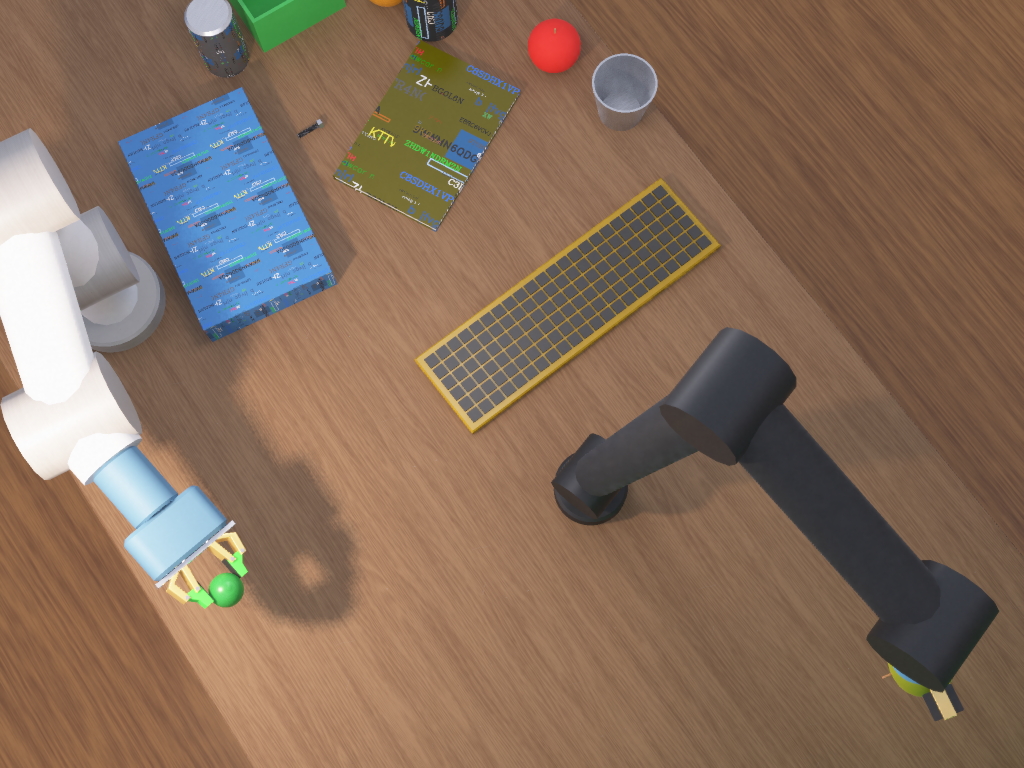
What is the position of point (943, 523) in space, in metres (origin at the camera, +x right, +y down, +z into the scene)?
(0.567, 0.183, 1.665)

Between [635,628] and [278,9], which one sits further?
[278,9]

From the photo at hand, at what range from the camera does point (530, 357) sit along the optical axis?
1713mm

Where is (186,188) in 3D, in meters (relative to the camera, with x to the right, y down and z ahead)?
(-0.448, -0.269, 1.746)

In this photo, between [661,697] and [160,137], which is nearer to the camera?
[661,697]

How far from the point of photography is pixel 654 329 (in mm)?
1740

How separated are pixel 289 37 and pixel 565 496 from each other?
0.804 metres

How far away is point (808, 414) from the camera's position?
1.706 m

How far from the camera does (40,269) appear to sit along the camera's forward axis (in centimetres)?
135.6

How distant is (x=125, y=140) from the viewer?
5.794 feet

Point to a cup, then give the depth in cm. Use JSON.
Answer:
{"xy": [623, 90], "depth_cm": 182.8}

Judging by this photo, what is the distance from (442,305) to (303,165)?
0.292 meters

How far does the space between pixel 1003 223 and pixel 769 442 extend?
6.175 ft

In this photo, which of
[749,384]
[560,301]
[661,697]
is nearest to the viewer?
[749,384]

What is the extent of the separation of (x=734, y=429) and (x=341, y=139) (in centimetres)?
103.6

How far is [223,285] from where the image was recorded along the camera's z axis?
5.602 ft

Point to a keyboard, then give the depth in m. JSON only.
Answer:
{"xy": [566, 305], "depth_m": 1.732}

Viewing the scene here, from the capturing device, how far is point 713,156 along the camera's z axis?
2669 millimetres

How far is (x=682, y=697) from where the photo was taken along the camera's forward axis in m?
1.609
